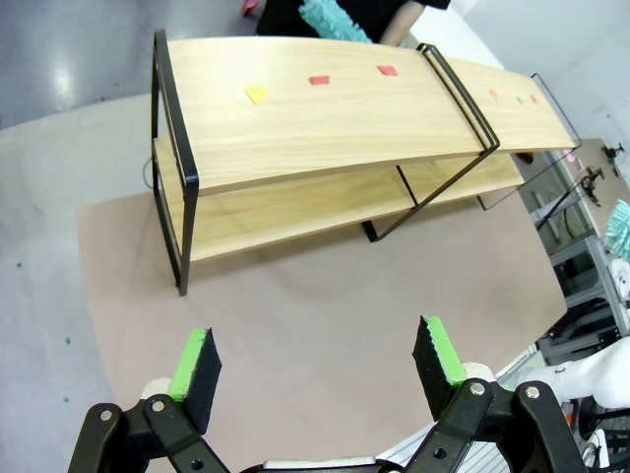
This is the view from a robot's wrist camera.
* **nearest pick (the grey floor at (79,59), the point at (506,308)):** point at (506,308)
